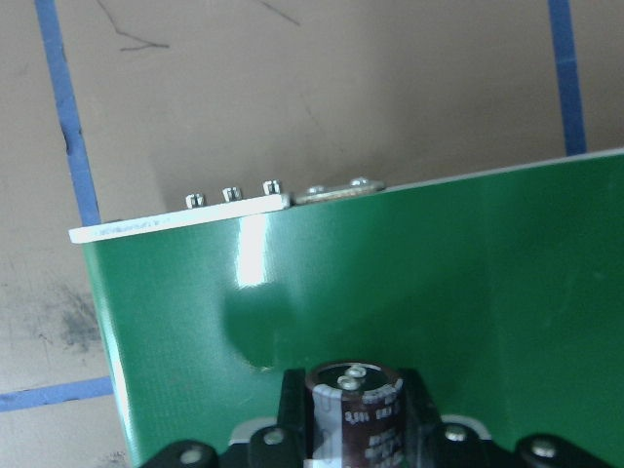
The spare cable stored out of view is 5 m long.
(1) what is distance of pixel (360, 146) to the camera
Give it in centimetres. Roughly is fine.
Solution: 22 cm
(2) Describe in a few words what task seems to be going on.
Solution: Handling a cylindrical component
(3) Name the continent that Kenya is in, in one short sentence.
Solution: Kenya is in Africa.
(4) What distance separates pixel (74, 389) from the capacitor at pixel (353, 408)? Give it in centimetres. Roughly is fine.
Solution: 18 cm
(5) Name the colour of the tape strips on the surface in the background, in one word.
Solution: Blue
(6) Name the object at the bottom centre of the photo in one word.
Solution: Capacitor
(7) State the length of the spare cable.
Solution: 5 m
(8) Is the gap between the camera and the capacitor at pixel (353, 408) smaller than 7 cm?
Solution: no
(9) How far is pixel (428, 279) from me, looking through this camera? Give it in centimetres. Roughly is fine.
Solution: 16 cm
